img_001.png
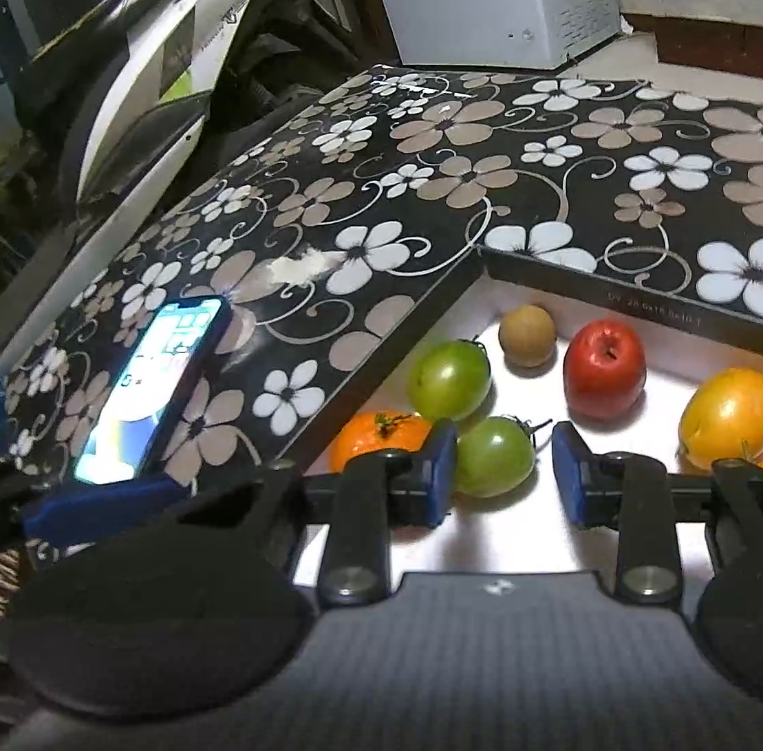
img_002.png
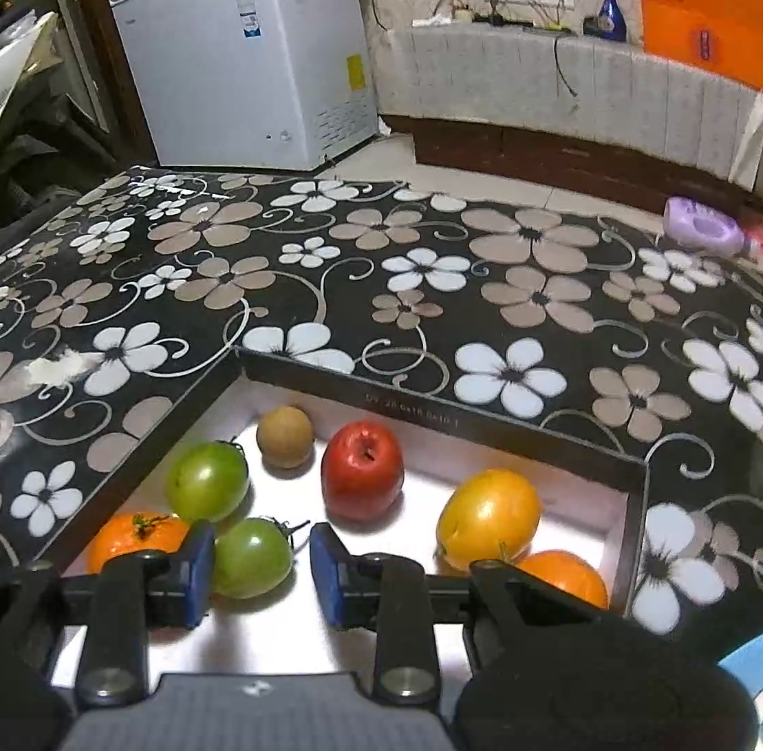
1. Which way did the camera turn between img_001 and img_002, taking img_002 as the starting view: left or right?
left
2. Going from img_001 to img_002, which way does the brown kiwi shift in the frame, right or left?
left
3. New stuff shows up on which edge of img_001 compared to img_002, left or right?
left
